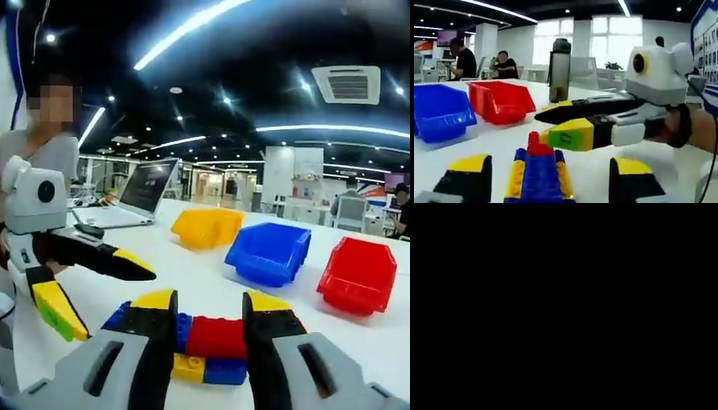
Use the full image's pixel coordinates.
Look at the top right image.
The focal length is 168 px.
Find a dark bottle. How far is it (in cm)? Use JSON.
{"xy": [559, 71], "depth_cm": 60.6}
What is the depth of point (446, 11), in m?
4.530
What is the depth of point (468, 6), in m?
4.438
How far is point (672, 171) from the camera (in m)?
0.168
